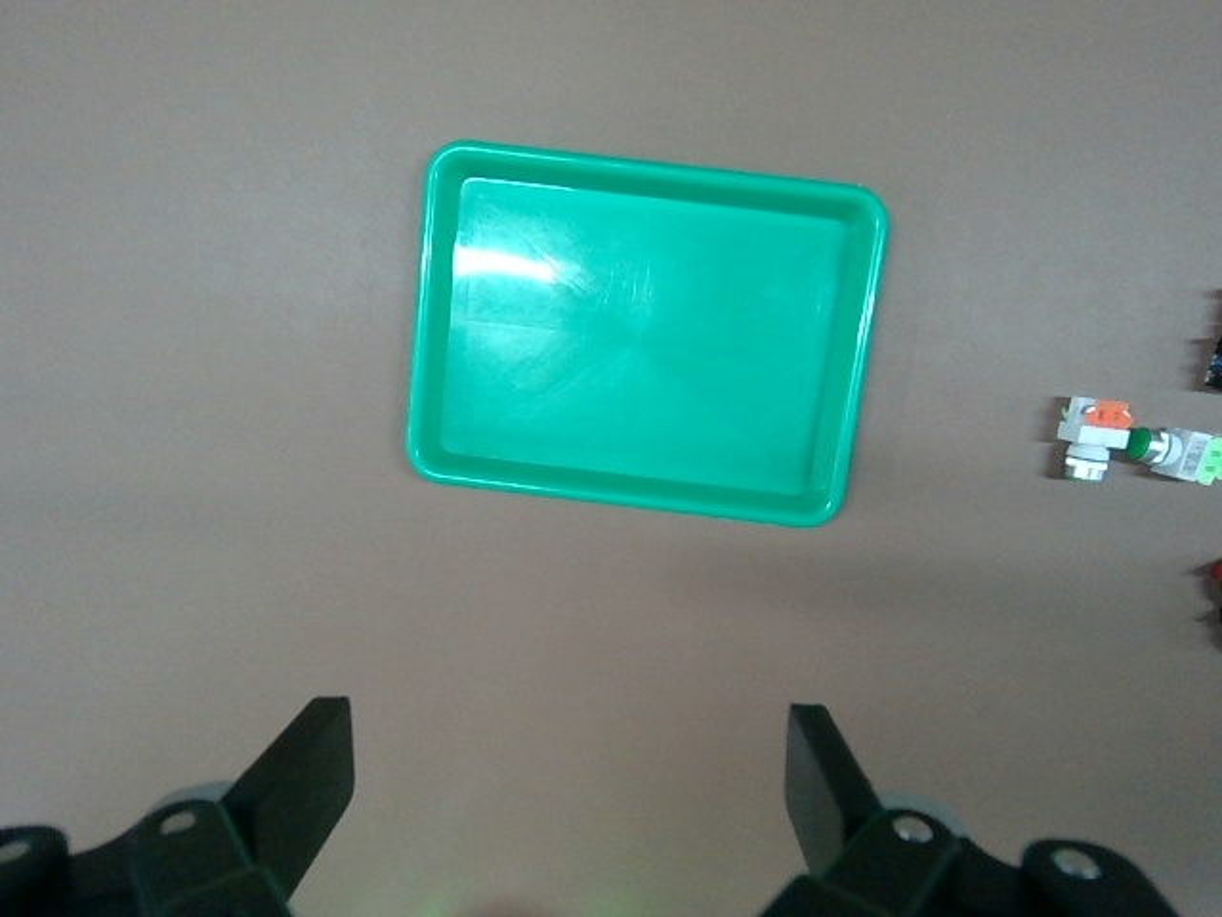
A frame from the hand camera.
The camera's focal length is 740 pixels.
the shallow green plastic tray at pixel <642, 333> breadth - 33.4 centimetres
